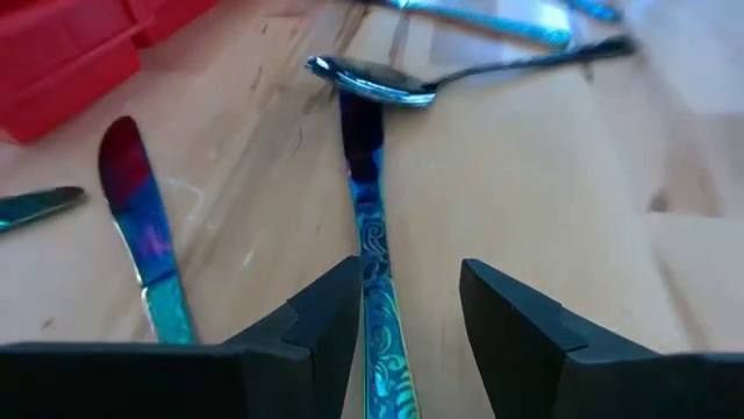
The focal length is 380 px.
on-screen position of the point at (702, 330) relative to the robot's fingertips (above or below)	Below
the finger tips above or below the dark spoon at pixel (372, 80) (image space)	Below
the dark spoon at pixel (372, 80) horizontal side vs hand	Left
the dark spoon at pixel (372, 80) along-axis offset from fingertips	8.9 cm
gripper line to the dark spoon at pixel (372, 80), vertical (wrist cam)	Up: 5.3 cm
